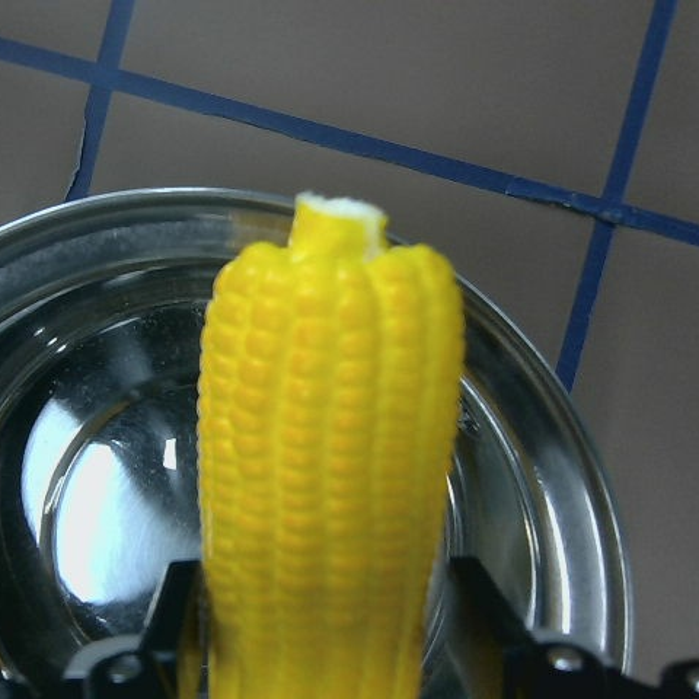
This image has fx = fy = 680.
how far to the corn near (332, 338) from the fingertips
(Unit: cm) It's 6.6 cm.
